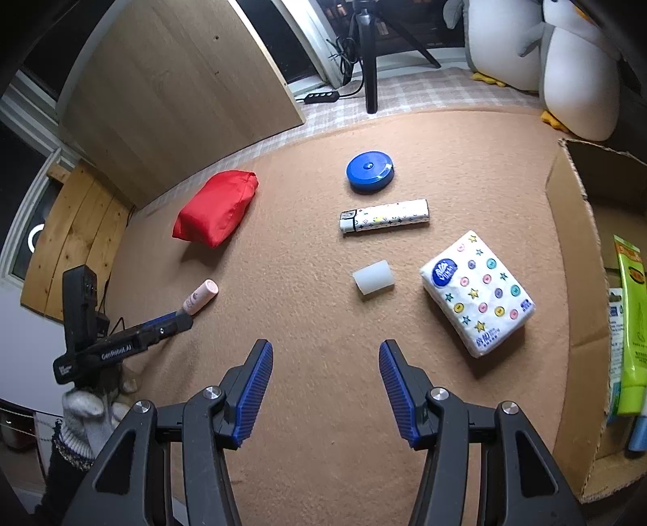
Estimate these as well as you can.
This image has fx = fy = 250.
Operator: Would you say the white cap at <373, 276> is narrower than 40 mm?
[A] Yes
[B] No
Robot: A
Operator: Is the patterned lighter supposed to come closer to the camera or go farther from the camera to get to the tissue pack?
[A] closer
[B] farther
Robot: A
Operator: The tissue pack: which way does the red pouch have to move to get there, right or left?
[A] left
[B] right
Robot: B
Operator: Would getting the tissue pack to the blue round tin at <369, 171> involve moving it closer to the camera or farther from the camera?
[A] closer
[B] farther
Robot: B
